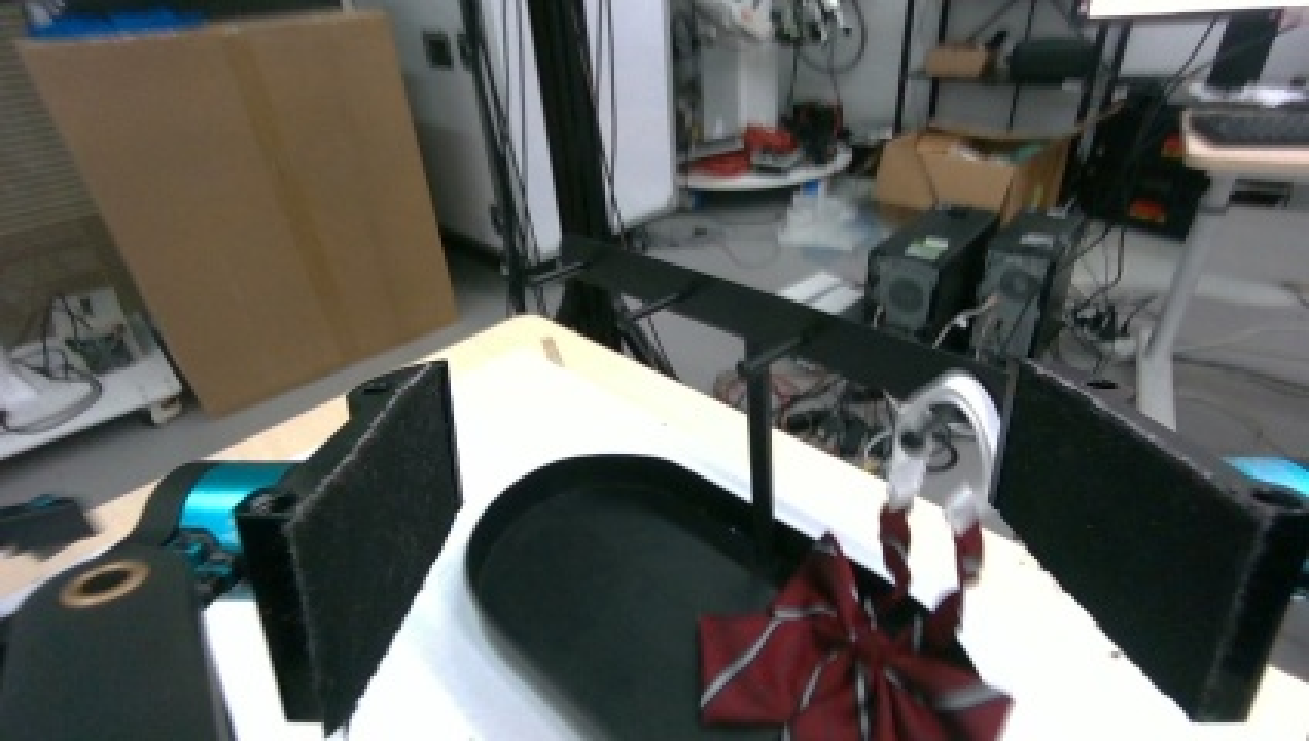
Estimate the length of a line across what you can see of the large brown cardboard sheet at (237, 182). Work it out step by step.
True size: about 75.1 cm
Opposite edges: (111, 233), (409, 114)
Size in the image = sqrt((409 - 111)^2 + (233 - 114)^2) = 321 px
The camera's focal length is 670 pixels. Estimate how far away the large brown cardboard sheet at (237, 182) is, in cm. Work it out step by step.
Depth = focal length * true size / size in the image = 670 * 75.1 / 321 = 156.8 cm
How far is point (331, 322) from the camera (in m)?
1.885
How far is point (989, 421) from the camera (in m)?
0.214
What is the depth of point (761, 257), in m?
2.425
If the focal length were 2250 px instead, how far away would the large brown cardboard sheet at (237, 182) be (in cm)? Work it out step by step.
Depth = focal length * true size / size in the image = 2250 * 75.1 / 321 = 526.4 cm
